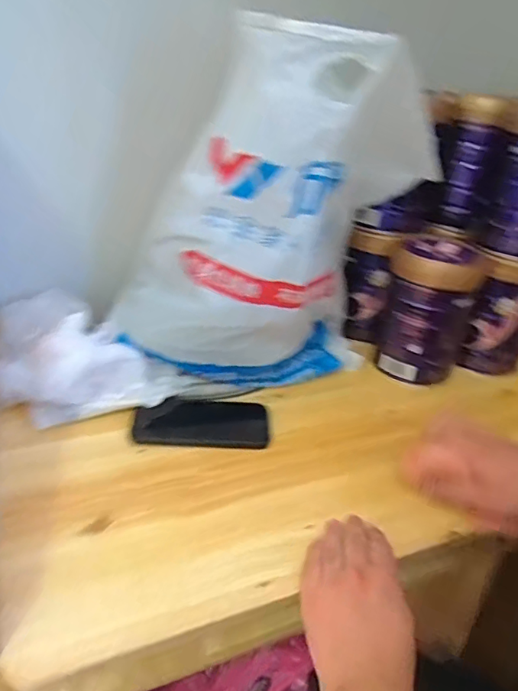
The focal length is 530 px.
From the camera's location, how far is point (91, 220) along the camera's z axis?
2.355 feet

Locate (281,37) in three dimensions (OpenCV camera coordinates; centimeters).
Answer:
(2.1, -28.1, 48.0)

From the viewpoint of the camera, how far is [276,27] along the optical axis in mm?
484

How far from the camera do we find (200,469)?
592 mm

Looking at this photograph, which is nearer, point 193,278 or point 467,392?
point 193,278

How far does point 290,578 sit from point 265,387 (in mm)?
302

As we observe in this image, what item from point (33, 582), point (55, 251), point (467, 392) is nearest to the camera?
point (33, 582)

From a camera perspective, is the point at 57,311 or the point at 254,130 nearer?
the point at 254,130

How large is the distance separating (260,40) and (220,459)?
43.8 centimetres

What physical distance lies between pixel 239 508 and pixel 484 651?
0.64 m

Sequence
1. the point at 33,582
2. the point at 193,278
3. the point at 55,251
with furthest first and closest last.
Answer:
the point at 55,251 → the point at 193,278 → the point at 33,582

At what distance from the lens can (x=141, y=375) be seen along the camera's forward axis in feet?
2.20

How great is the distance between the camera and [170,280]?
64.4cm

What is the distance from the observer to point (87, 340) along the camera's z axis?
645mm

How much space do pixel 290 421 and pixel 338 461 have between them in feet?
0.29

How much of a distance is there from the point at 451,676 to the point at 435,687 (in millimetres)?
23

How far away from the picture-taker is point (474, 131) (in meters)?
0.77

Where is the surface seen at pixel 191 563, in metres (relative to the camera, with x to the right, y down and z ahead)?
(-0.063, 0.203, 0.492)

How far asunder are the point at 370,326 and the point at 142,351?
1.302 ft

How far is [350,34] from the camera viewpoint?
482 mm

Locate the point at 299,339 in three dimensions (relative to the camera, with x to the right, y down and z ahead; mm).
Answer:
(54, -9, 703)

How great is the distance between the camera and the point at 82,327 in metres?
0.65
